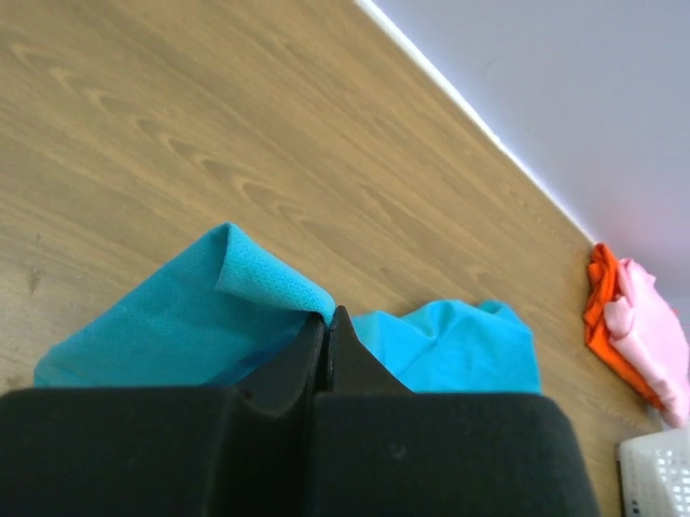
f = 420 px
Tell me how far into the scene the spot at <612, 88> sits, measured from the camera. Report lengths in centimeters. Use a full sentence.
In this image, the depth of the spot at <612, 88> is roughly 54.1 cm.
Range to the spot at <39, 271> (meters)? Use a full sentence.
The camera is separated from the spot at <39, 271> by 0.239 m.
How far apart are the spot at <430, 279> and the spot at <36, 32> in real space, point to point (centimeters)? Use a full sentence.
The actual distance between the spot at <430, 279> and the spot at <36, 32> is close to 38.1 cm.
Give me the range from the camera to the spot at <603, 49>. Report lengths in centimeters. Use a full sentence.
Seen from the camera, the spot at <603, 49> lies at a depth of 50.4 cm.
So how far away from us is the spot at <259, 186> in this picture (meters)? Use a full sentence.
Along the camera's viewing axis, the spot at <259, 186> is 0.348 m out.
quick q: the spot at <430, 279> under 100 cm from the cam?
Yes
